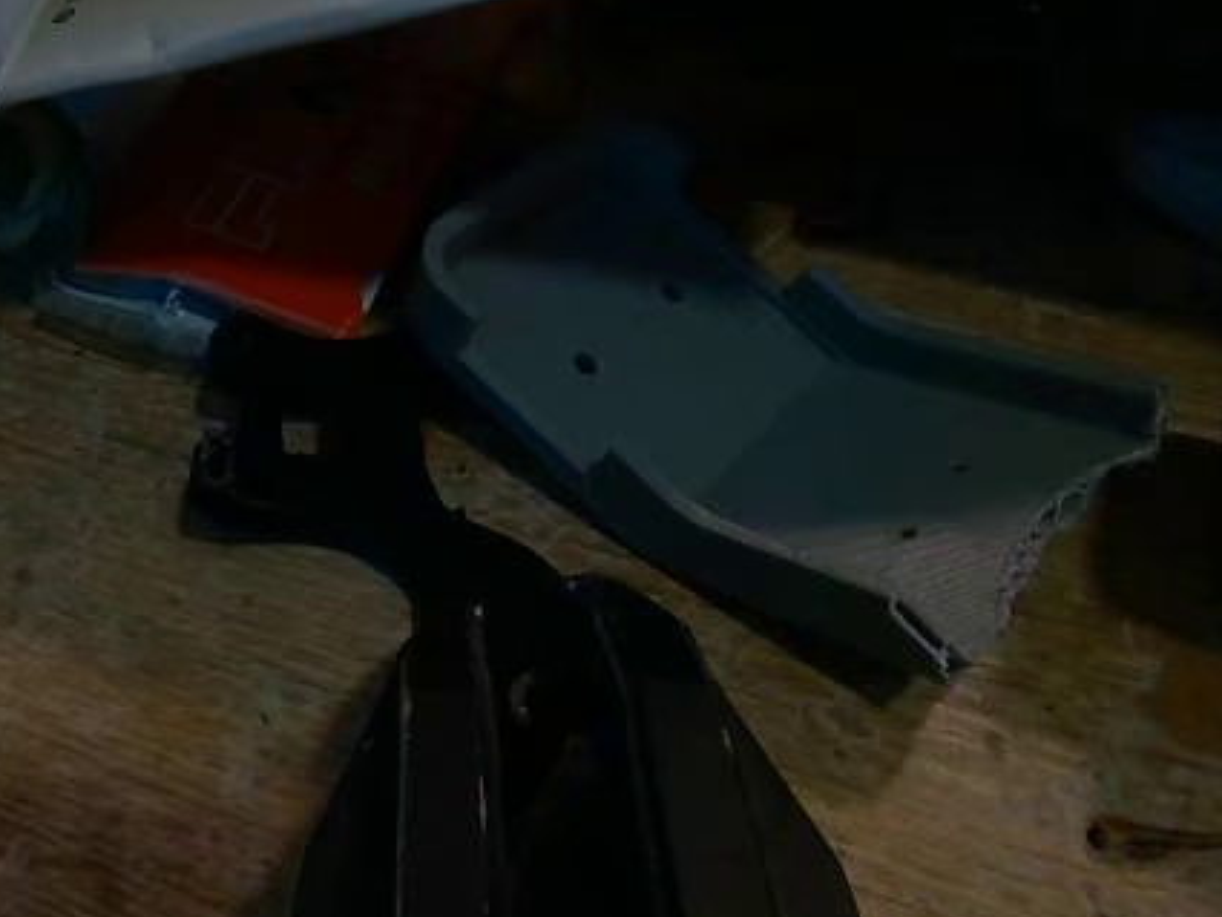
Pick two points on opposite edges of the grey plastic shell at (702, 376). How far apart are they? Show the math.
True span ~ 7.5 cm
Edge pixels: (430, 240), (1044, 547)
Apparent span = sqrt((1044 - 430)**2 + (547 - 240)**2) = 686 px
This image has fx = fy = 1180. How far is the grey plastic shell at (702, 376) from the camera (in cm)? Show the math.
Distance = focal length * true span / apparent span = 1180 * 7.5 / 686 = 12.9 cm
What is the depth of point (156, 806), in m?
0.11
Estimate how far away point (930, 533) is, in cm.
12.6
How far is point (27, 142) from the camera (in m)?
0.15
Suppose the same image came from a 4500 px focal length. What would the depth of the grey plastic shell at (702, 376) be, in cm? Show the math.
Distance = focal length * true span / apparent span = 4500 * 7.5 / 686 = 49.2 cm
